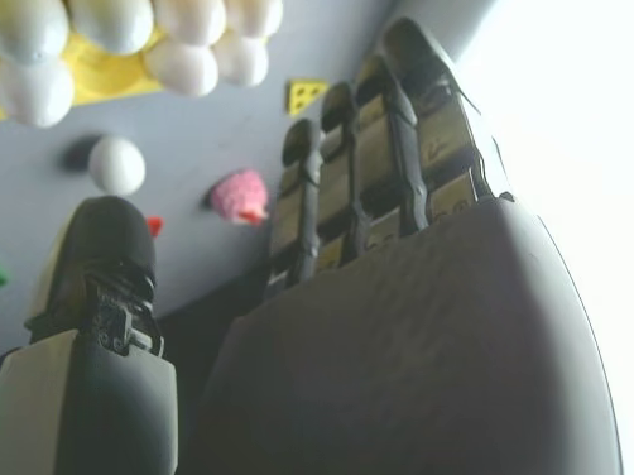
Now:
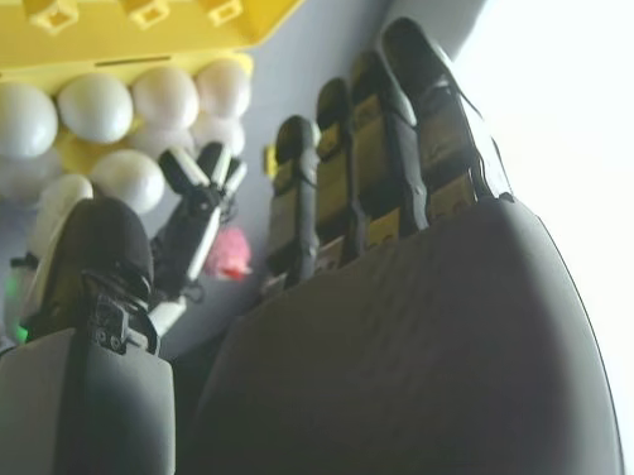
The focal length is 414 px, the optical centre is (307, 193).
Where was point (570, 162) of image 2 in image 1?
[627, 105]
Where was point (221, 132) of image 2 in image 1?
[247, 53]
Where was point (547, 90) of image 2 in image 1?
[613, 21]
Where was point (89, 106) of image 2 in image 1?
[104, 9]
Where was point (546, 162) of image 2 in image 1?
[600, 104]
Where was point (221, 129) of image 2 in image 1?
[248, 50]
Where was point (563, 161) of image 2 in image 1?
[620, 103]
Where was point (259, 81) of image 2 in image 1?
[288, 2]
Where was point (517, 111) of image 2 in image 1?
[574, 46]
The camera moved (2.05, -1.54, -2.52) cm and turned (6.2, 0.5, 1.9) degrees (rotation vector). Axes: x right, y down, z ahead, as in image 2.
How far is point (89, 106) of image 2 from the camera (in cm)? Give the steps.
Match in image 1: (104, 9)
Lens distortion: small
Corrected for the turn = (104, 9) rotated by (-6.2, -0.5, -1.9) degrees = (103, 66)
Disparity in y = 66 - 106 = -40 px
Pixels from centre = 66 - 193 = -127 px
Depth = (focal length * move down - pixels from centre * move ahead) / disparity = (414 * (-1.54) - (-127) * (-2.52)) / (-40) = (-637.56 - 320.04) / (-40) = -957.6 / (-40) = 23.9 cm
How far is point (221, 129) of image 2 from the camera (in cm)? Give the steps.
Match in image 1: (248, 50)
Lens distortion: small
Corrected for the turn = (248, 50) rotated by (-6.2, -0.5, -1.9) degrees = (242, 100)
Disparity in y = 100 - 129 = -29 px
Pixels from centre = 100 - 193 = -93 px
Depth = (focal length * move down - pixels from centre * move ahead) / disparity = (414 * (-1.54) - (-93) * (-2.52)) / (-29) = (-637.56 - 234.36) / (-29) = -871.92 / (-29) = 30.1 cm
